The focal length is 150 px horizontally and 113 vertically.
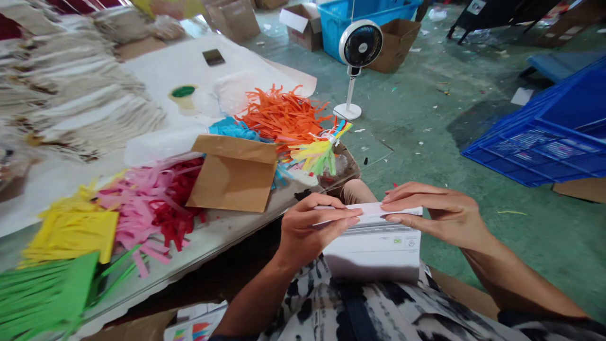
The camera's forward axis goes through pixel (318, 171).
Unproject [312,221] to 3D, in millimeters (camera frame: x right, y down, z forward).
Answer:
(-7, 84, 189)

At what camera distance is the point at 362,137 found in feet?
4.587

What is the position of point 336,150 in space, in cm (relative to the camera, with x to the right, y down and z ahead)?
(13.2, -19.3, 106.2)

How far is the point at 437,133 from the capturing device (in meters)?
1.450

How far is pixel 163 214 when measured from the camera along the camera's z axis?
33.5cm

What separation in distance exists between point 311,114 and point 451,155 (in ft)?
5.061

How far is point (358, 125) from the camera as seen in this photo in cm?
154.5

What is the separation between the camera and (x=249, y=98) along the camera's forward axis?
50.0cm

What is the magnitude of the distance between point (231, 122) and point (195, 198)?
1.057 ft

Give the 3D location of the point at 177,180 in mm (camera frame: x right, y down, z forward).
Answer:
(-334, 27, 351)

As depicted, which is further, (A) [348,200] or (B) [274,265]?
(A) [348,200]

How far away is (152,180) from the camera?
339 millimetres

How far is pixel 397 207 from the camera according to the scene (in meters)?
0.197

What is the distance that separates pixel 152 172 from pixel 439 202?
562 mm

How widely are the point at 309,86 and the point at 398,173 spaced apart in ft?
3.637

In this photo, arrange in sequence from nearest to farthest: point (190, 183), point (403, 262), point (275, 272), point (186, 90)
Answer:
point (275, 272) → point (403, 262) → point (190, 183) → point (186, 90)

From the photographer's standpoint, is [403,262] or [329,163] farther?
[329,163]

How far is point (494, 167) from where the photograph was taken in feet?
4.251

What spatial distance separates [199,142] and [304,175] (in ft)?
0.809

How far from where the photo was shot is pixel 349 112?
150.4cm

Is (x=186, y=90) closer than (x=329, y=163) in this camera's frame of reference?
No

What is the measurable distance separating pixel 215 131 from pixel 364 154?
112.7 cm

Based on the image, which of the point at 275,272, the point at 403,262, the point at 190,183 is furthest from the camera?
the point at 190,183
